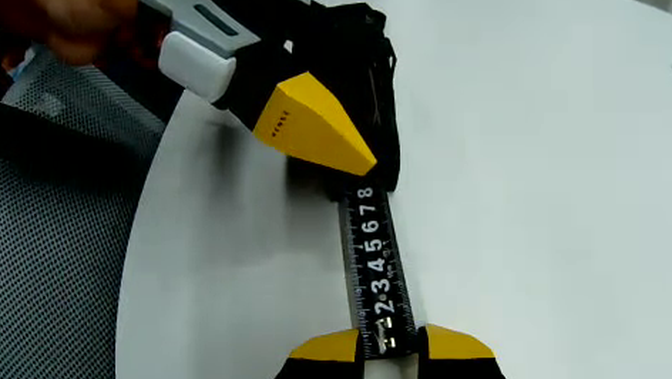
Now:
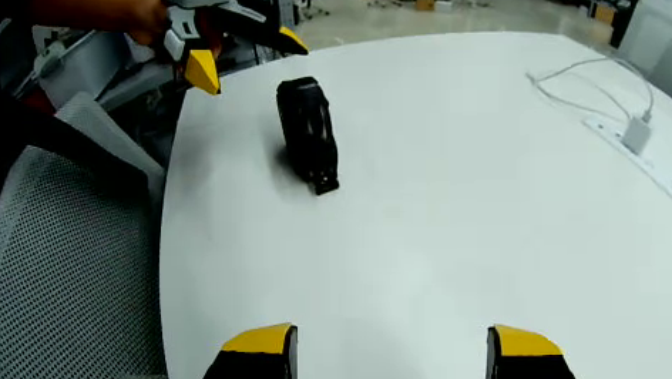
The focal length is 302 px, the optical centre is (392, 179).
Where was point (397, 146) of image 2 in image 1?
[501, 158]
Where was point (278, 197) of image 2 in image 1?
[271, 222]
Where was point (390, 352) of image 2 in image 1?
out of view
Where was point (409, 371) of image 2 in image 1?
out of view
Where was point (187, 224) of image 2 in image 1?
[152, 229]
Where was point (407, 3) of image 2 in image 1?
out of view
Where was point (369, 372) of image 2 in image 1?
out of view
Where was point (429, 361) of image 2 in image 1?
out of view
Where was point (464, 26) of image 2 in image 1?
out of view
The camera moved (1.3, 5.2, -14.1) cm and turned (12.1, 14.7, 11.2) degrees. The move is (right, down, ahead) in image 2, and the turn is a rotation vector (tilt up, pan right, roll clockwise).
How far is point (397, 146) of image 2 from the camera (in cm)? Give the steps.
Match in image 1: (501, 158)
Lens distortion: small
With the camera's turn undone = (501, 158) rotated by (-12.1, -14.7, -11.2) degrees = (420, 209)
Disparity in y = 209 - 146 = 63 px
Pixels from centre = 209 - 179 = 30 px
Depth = (focal length · move down - pixels from centre · move ahead) / disparity = (302 · 5.2 - 30 · (-14.1)) / 63 = (1570.4 - (-423)) / 63 = 1993.4 / 63 = 31.6 cm
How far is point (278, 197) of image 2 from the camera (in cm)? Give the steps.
Match in image 1: (271, 222)
Lens distortion: too large to triangulate
Estimated depth ≈ 26.4 cm
